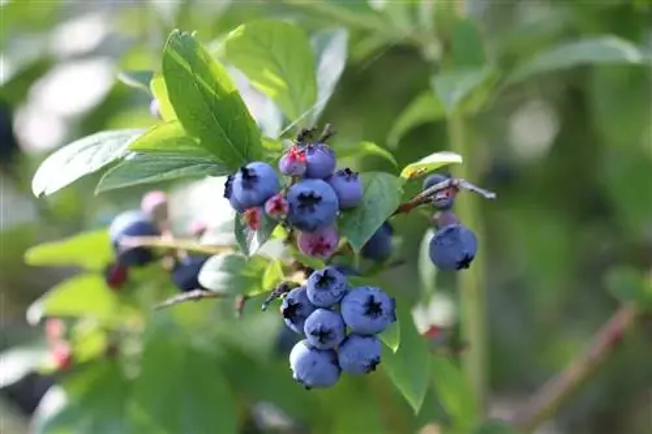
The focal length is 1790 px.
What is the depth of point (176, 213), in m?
0.557
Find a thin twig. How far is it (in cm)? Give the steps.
Location: (575, 372)
Endpoints: (519, 430), (637, 309)
Span in the image = √((637 − 519)² + (430 − 309)²) = 169 px
True span ≈ 5.6 cm
Depth = focal length × true span ÷ span in the image = 1790 × 5.6 ÷ 169 = 59.3 cm
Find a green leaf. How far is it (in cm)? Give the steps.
Location: (209, 102)
Endpoints: (168, 38), (247, 162)
Span in the image = √((247 − 168)² + (162 − 38)²) = 147 px
True span ≈ 3.6 cm
Depth = focal length × true span ÷ span in the image = 1790 × 3.6 ÷ 147 = 43.8 cm
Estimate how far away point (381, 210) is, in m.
0.429
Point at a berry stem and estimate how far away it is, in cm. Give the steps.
Location: (472, 274)
Endpoints: (459, 115), (480, 415)
Span in the image = √((480 − 459)² + (415 − 115)²) = 301 px
True span ≈ 9.8 cm
Depth = focal length × true span ÷ span in the image = 1790 × 9.8 ÷ 301 = 58.3 cm
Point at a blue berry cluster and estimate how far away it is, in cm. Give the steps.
Location: (297, 194)
Endpoints: (226, 183), (359, 203)
Span in the image = √((359 − 226)² + (203 − 183)²) = 134 px
True span ≈ 3.2 cm
Depth = focal length × true span ÷ span in the image = 1790 × 3.2 ÷ 134 = 42.7 cm
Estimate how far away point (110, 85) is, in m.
0.665
